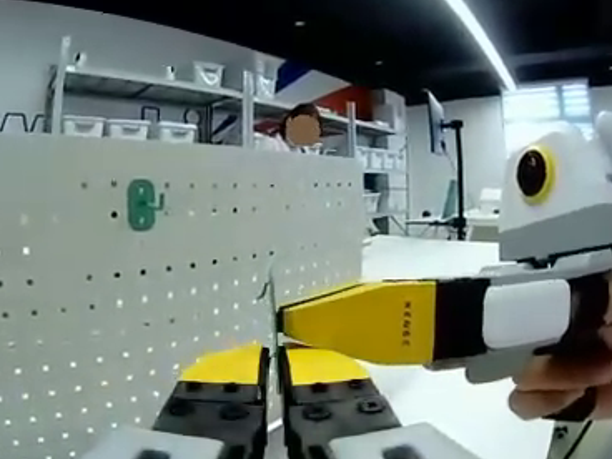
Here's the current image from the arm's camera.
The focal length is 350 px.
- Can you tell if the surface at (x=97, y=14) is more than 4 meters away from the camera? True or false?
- false
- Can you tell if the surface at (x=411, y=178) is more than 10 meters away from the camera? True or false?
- false
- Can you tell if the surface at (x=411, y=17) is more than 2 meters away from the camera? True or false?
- true
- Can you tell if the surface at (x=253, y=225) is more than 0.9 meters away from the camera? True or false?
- false
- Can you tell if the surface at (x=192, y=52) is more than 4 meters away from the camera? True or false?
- false
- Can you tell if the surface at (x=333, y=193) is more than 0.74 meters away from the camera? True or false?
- false
